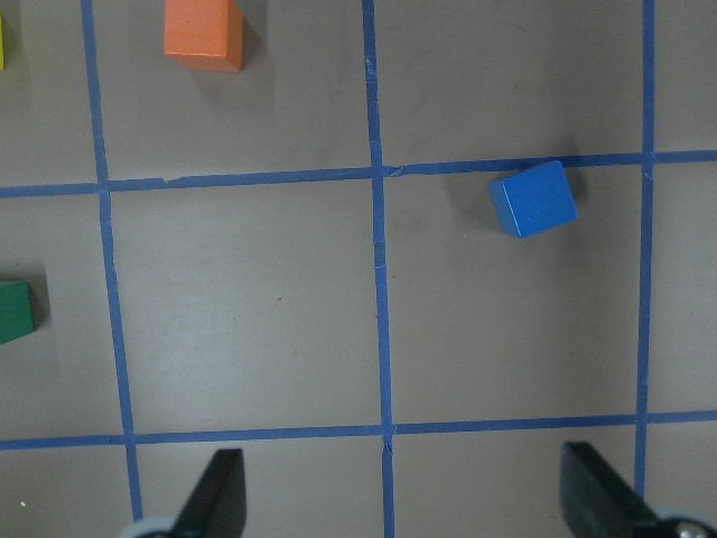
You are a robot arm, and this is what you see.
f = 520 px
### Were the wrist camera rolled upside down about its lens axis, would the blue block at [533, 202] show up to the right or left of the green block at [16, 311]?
left

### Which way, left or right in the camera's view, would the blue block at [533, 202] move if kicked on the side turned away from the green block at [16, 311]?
left

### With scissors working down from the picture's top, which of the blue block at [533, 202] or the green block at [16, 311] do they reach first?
the blue block

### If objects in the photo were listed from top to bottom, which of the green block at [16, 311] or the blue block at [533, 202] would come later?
the green block

